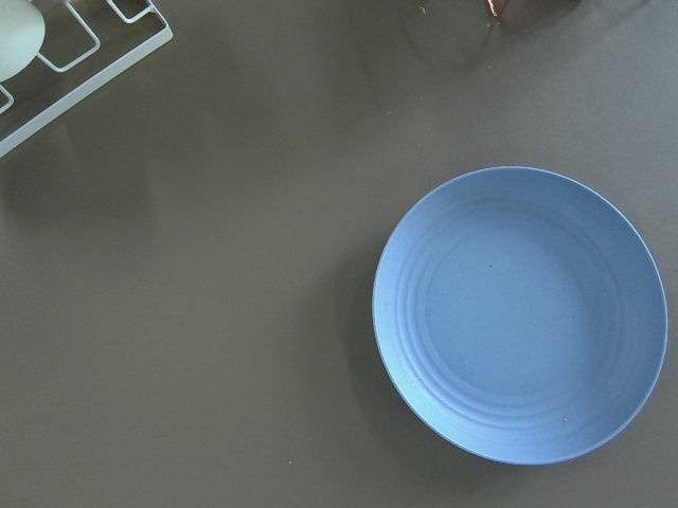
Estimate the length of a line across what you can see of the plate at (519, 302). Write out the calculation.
Real size ≈ 22.5 cm
Edge pixels: (520, 167), (520, 463)
Apparent size = 463 - 167 = 296 px
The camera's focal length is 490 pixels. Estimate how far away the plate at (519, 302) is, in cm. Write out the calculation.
Depth = focal length · real size / apparent size = 490 · 22.5 / 296 = 37.2 cm
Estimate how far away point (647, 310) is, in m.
0.380
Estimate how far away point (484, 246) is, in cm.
40.7
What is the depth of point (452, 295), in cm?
39.9
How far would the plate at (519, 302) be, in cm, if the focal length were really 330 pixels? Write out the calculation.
Depth = focal length · real size / apparent size = 330 · 22.5 / 296 = 25.1 cm
